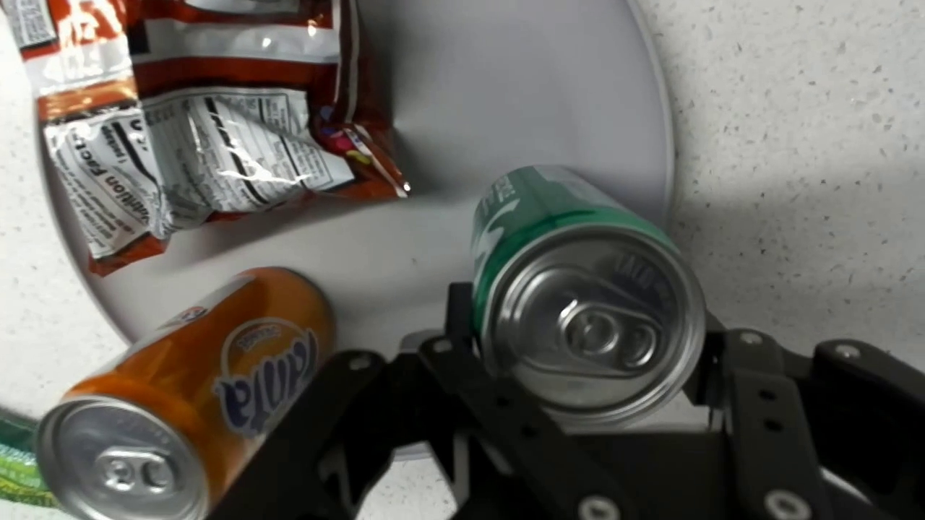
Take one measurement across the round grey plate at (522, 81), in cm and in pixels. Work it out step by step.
Actual size ≈ 27.2 cm
Edges: (102, 311), (650, 44)
Size in the image = √((650 - 102)² + (311 - 44)²) = 610 px
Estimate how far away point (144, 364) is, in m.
0.159
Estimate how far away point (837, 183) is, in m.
0.212
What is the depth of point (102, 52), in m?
0.160
